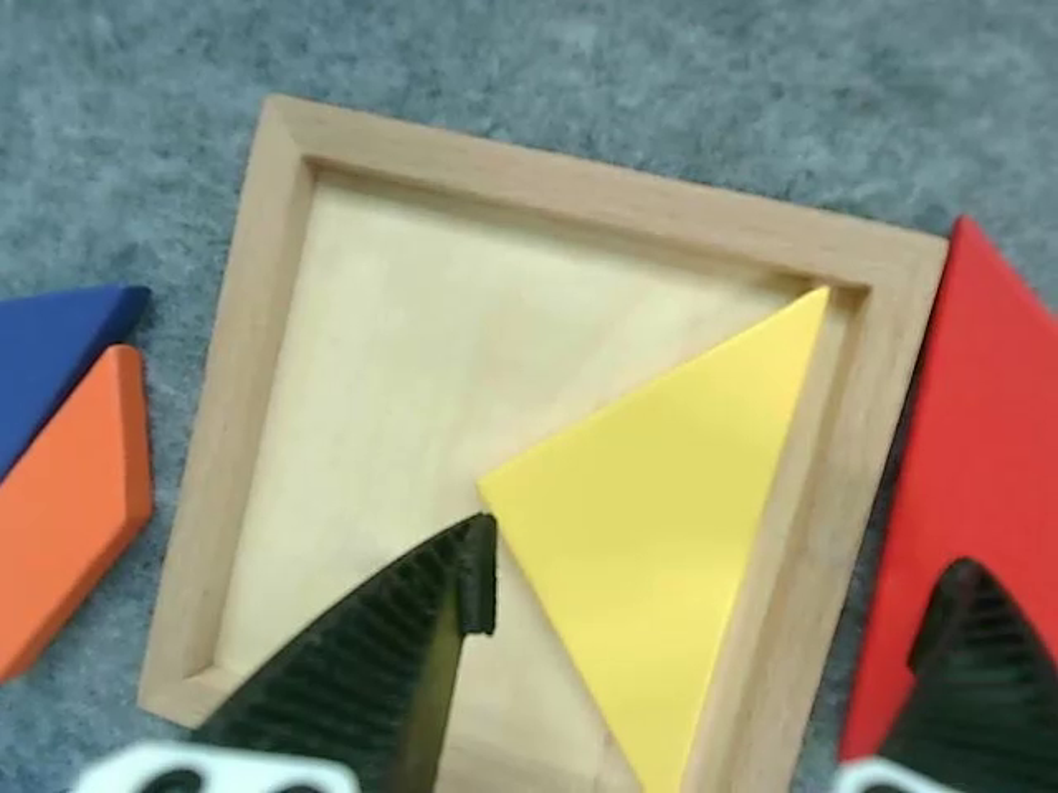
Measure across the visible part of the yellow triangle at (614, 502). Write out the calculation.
Physical size ≈ 4.4 cm
Opposite edges: (500, 467), (751, 545)
Size in pixels = √((751 − 500)² + (545 − 467)²) = 263 px
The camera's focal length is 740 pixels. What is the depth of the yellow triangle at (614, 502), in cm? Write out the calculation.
Depth = focal length × physical size ÷ size in pixels = 740 × 4.4 ÷ 263 = 12.4 cm
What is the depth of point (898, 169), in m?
0.127
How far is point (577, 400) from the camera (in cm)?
13.4
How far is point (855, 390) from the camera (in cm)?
12.1
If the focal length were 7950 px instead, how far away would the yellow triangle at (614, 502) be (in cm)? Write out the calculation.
Depth = focal length × physical size ÷ size in pixels = 7950 × 4.4 ÷ 263 = 133.0 cm
